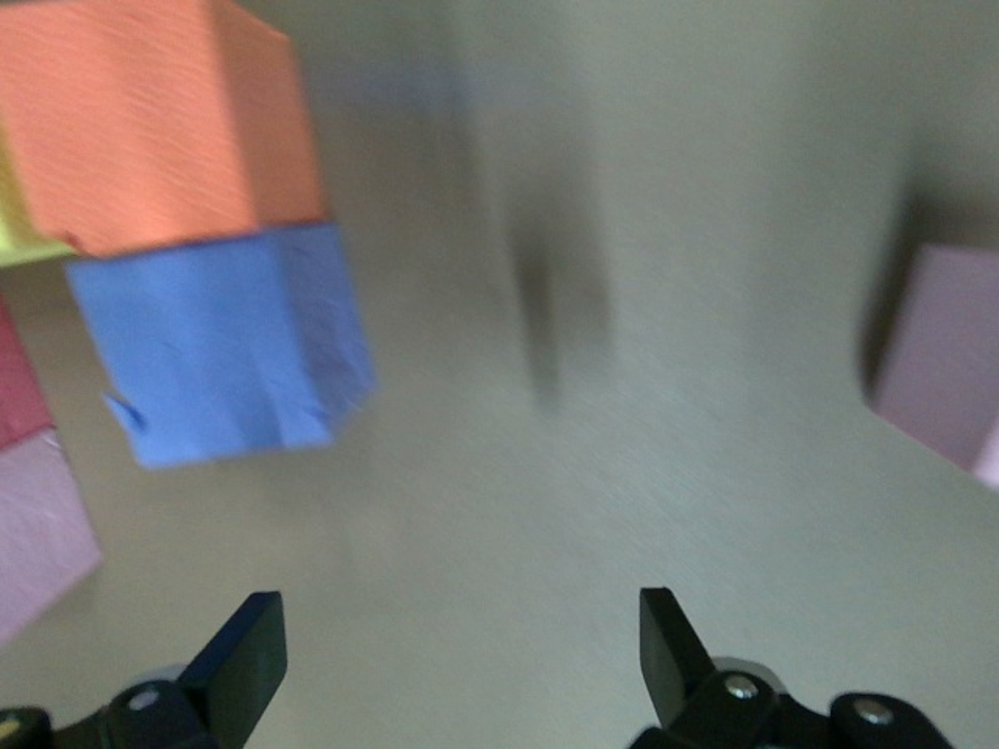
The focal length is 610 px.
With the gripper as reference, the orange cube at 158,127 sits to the left.
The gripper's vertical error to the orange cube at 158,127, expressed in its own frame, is 12cm up.
